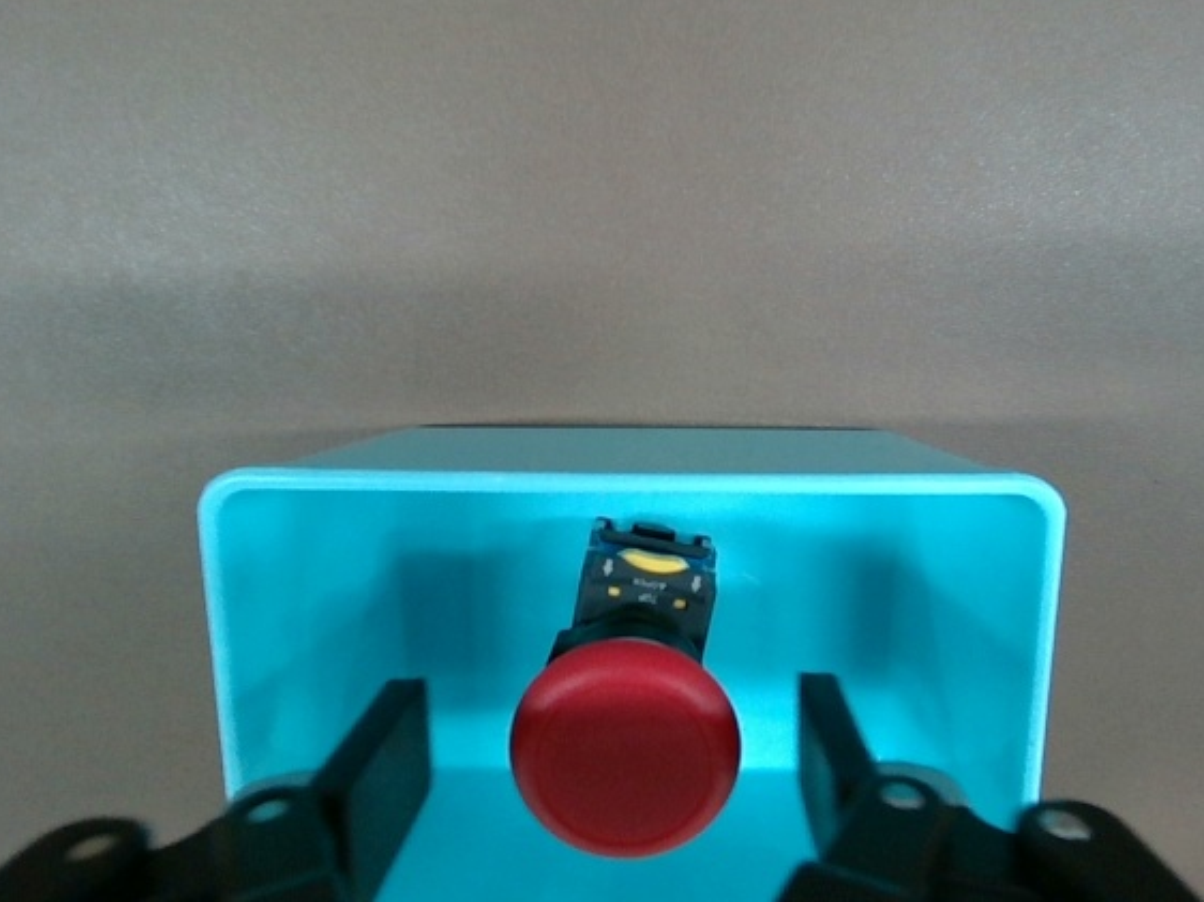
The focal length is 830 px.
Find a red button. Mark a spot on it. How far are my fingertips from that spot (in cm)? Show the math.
Where the fingertips would meet: pixel (614, 711), depth ≈ 16.4 cm
Red button: pixel (624, 729), depth ≈ 13.1 cm
Ahead = object depth − fingertip depth = 13.1 − 16.4 = -3.3 cm
Right of the fingertips ≈ 0.4 cm
Down from the fingertips ≈ -1.0 cm
Distance = √(ahead² + right² + down²) = √((-3.3)² + 0.4² + (-1.0)²) = 3.5 cm
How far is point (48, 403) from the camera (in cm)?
20.1
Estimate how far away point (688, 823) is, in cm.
13.4
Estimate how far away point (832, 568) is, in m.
0.207
